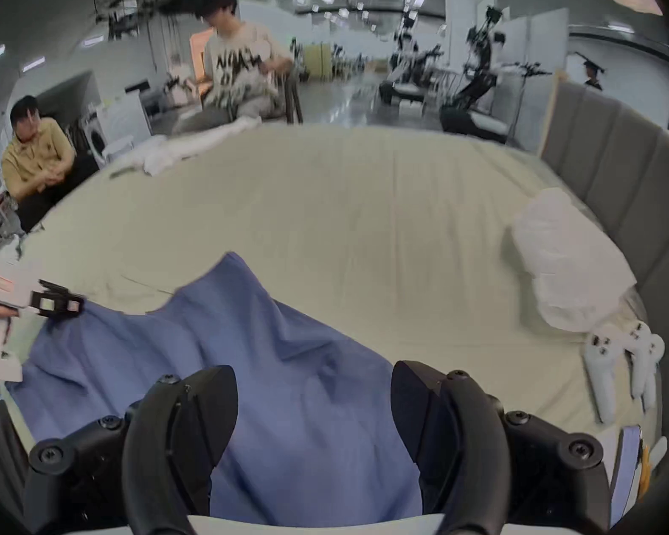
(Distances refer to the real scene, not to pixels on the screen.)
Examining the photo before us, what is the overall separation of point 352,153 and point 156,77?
7.925 m

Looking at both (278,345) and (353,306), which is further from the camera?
(353,306)

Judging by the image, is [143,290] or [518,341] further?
[143,290]

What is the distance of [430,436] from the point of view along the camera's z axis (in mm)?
71

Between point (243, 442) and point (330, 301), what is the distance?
0.179m

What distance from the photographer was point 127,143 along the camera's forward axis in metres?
1.251

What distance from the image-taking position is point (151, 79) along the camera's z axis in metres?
4.034

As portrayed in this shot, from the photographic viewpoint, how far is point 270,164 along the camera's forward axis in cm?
53.6

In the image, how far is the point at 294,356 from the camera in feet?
0.740

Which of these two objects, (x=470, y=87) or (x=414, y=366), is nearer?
(x=414, y=366)

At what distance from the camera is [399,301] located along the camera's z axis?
27.9 centimetres

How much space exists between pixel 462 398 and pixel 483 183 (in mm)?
563

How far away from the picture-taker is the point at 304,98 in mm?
3780

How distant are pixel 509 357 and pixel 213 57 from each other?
1677 millimetres

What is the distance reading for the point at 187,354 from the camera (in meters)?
0.228

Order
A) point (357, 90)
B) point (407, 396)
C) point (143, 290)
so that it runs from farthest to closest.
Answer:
1. point (357, 90)
2. point (143, 290)
3. point (407, 396)

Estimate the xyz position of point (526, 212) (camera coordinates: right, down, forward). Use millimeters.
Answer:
(320, -86, 314)

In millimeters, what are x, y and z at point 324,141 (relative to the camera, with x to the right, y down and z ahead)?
(-26, -366, 640)

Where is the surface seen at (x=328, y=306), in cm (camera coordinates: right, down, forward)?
(-0.6, 4.5, 27.6)

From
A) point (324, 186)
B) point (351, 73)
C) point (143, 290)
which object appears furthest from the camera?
point (351, 73)

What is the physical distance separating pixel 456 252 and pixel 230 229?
1.176 ft

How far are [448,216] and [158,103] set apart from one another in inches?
320.13

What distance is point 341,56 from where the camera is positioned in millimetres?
4657
